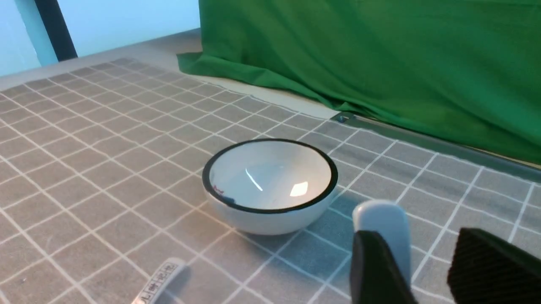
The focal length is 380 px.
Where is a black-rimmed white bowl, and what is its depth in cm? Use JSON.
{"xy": [271, 176], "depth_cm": 35.8}
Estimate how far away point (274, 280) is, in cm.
28.8
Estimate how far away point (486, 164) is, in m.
0.419
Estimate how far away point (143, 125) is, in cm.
50.4
